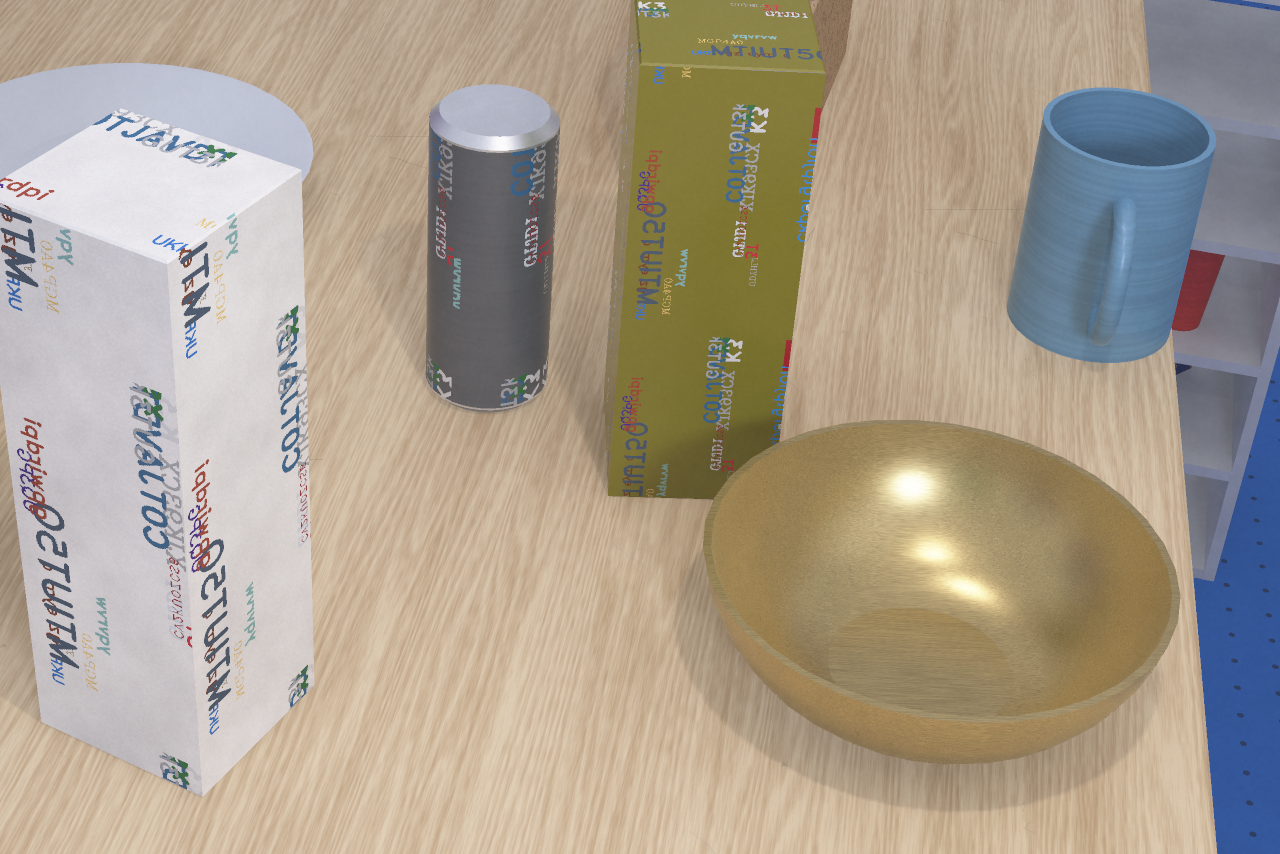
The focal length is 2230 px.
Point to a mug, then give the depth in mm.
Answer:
(1109, 223), 984 mm

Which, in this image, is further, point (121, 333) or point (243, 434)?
point (243, 434)

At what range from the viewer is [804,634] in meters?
0.847

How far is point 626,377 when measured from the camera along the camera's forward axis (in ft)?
2.899

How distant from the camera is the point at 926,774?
79.9 centimetres

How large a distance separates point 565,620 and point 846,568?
4.43 inches

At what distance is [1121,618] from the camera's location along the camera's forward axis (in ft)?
2.724

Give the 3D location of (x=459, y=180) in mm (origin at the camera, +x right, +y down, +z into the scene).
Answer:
(-72, -99, 894)

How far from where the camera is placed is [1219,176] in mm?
2262

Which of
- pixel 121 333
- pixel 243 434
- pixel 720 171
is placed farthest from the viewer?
pixel 720 171

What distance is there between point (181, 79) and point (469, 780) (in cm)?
51.4

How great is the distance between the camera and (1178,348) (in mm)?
2236

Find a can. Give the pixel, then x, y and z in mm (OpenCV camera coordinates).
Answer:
[490, 245], at (-61, -74, 908)

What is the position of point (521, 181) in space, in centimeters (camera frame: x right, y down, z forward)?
(-4.7, -9.8, 89.4)

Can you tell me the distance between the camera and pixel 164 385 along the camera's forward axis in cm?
66.7

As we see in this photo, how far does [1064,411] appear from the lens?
3.252 ft

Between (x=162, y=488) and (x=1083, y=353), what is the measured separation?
0.486 metres

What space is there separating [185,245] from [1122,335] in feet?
1.674

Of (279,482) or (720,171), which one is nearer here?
(279,482)
